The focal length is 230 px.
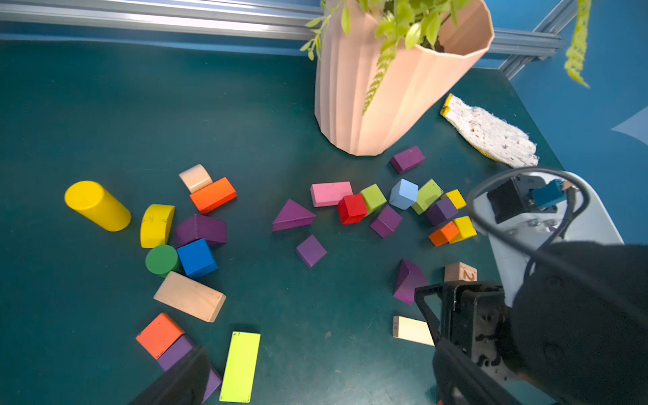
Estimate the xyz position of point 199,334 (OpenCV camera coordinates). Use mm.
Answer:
(-130, 116, 247)

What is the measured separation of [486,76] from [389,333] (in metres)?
0.635

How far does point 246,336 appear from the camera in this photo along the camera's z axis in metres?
0.244

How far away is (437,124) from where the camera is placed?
0.460 metres

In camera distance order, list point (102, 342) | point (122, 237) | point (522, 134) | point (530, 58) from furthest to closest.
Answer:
point (530, 58) → point (522, 134) → point (122, 237) → point (102, 342)

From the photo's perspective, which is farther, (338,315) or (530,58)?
(530,58)

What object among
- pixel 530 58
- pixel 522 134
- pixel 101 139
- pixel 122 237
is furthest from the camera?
pixel 530 58

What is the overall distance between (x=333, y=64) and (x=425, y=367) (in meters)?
0.370

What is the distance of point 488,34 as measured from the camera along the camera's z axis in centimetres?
25.3

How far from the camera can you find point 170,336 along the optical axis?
0.229m

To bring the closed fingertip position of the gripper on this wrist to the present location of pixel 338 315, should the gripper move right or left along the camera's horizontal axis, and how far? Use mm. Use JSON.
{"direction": "right", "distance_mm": 23}

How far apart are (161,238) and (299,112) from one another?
0.886 ft

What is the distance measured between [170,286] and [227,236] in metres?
0.079

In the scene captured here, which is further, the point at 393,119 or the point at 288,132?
the point at 288,132

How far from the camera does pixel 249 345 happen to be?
0.792 ft

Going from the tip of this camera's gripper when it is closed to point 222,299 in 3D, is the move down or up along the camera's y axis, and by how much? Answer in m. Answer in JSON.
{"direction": "down", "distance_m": 0.032}

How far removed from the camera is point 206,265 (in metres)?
0.245

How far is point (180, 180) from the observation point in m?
0.297

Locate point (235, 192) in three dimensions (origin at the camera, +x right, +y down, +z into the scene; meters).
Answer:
(-0.110, -0.034, 0.296)

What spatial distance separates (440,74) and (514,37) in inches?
17.28

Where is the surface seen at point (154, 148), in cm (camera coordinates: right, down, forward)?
(-22.0, -9.0, 30.3)

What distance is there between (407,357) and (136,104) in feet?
1.599

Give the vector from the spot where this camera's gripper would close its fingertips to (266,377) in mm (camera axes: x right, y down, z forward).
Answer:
(-58, 110, 153)

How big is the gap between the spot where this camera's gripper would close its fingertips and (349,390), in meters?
0.218

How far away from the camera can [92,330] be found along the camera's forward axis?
22.7 centimetres

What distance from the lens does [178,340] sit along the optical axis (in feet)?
0.763

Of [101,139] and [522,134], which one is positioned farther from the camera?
[522,134]
